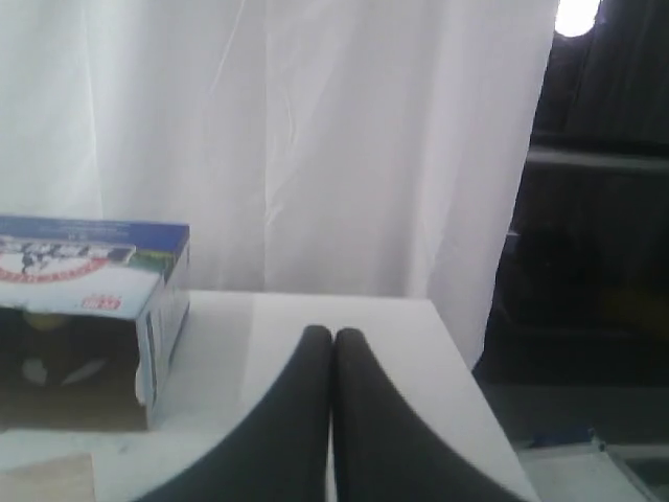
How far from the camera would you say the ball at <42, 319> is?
Relative to the camera, the ball at <42, 319> sits at a depth of 45.3 centimetres.
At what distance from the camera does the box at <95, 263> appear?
The distance from the camera to the box at <95, 263> is 54.7 centimetres.
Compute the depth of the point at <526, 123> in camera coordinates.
The picture puts the point at <526, 123> at a depth of 72.6 centimetres.
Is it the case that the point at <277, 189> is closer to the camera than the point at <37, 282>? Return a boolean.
False
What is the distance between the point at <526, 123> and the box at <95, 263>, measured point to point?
From the point at <526, 123> to the box at <95, 263> it is 58.1 centimetres.
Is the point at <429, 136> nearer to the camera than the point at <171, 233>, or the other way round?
Of the point at <171, 233> and the point at <429, 136>, the lower depth value goes to the point at <171, 233>.
